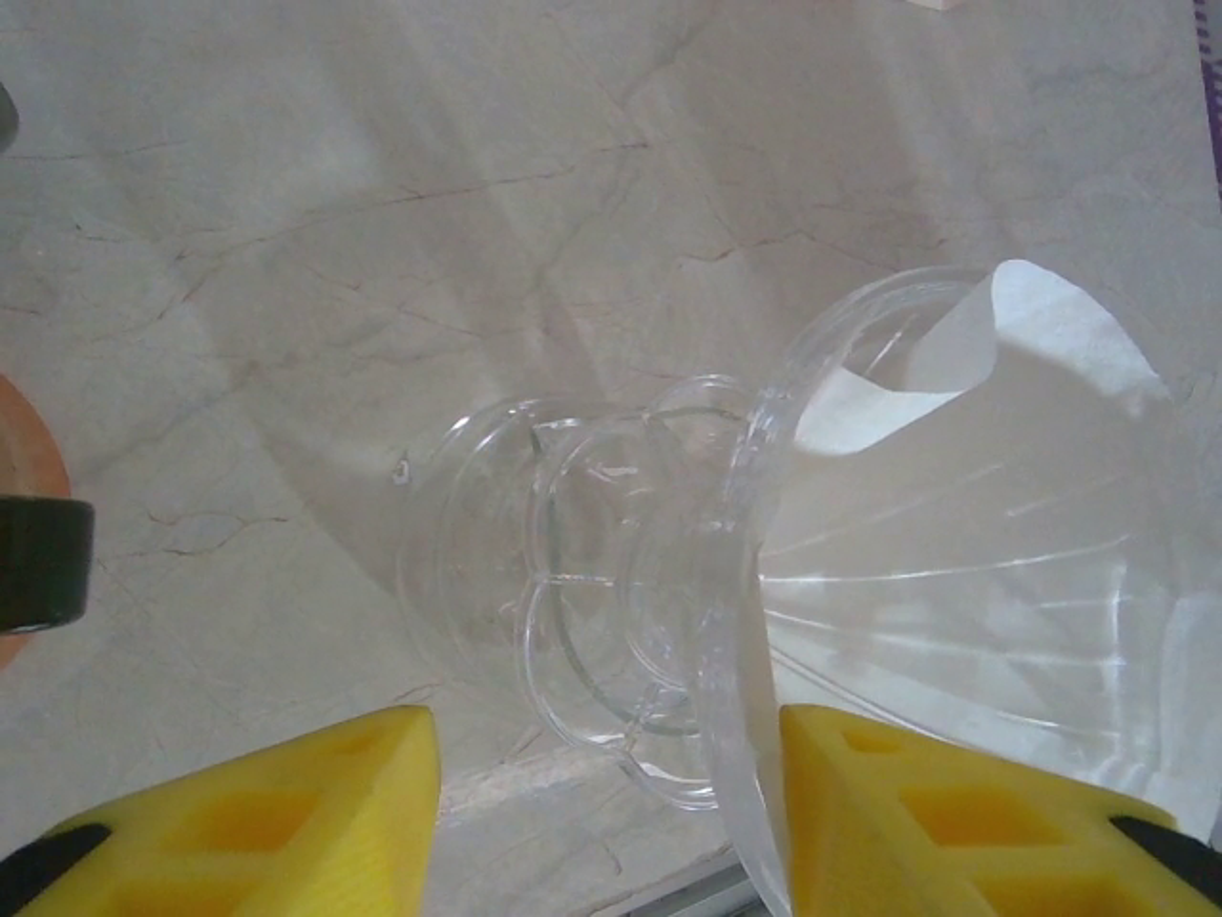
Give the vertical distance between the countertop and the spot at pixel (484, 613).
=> About 0 mm
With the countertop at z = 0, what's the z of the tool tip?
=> About 159 mm
